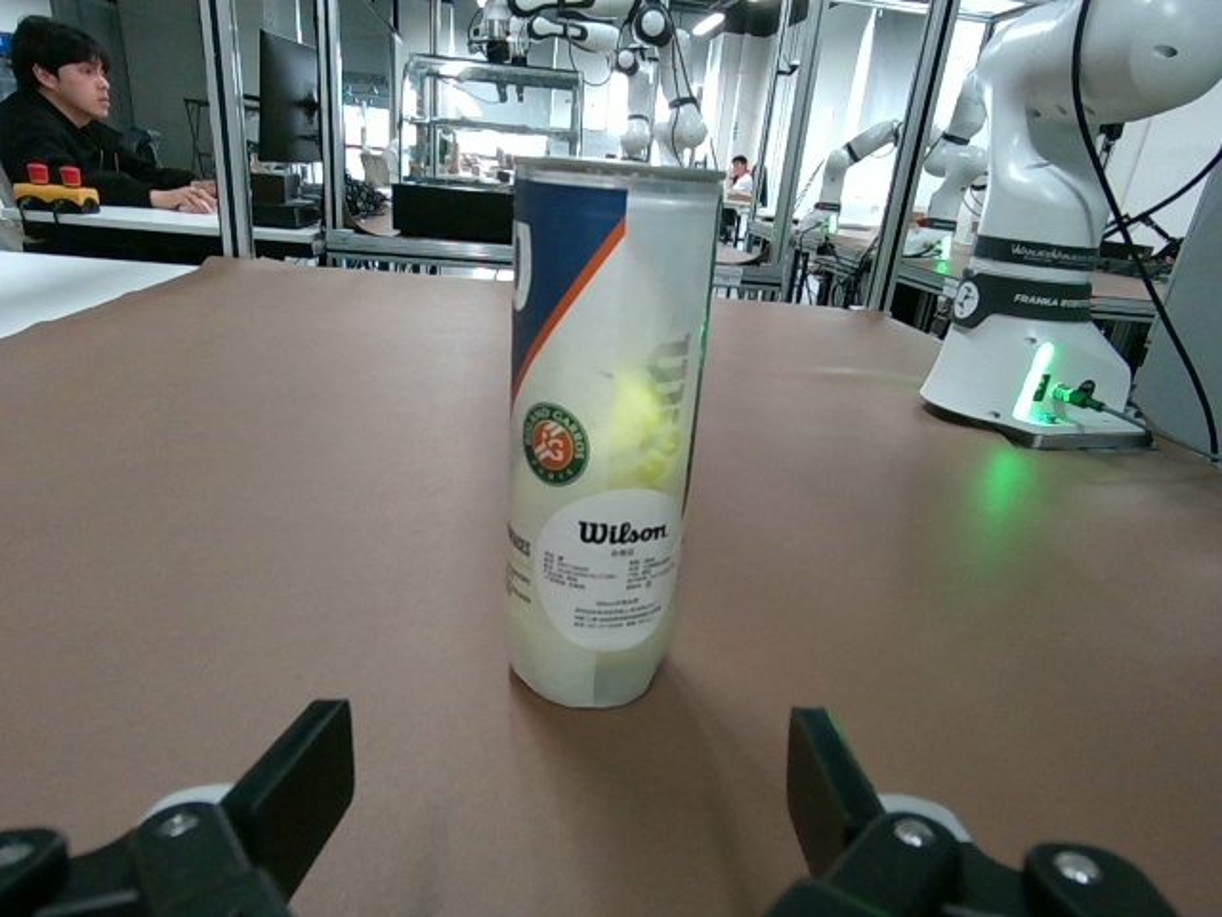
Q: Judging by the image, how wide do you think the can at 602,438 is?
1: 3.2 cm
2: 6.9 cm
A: 2
